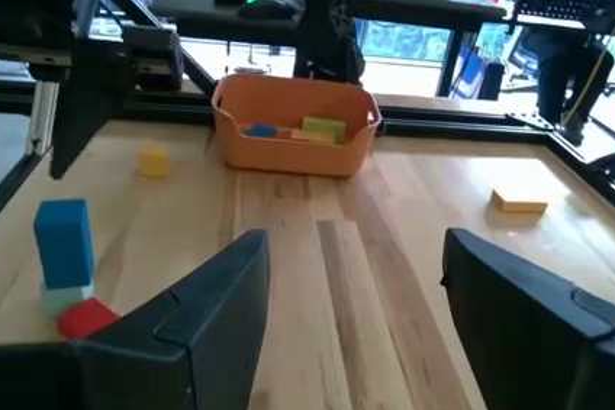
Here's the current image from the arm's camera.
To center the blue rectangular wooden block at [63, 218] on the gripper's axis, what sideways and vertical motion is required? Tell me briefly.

The gripper should go 18.8 centimetres left and 9.2 centimetres down.

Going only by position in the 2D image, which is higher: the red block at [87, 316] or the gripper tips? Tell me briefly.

In the 2D image, the gripper tips appear higher than the red block at [87, 316].

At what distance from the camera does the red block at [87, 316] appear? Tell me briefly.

It's about 34.8 centimetres away.

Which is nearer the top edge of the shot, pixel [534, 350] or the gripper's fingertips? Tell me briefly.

The gripper's fingertips are closer to the top edge than pixel [534, 350].

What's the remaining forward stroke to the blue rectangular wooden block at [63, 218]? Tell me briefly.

Around 19.7 centimetres forward.

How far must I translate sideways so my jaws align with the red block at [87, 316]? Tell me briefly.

18.2 centimetres left, more or less.

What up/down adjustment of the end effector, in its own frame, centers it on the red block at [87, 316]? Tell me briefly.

You need 17.1 centimetres down.

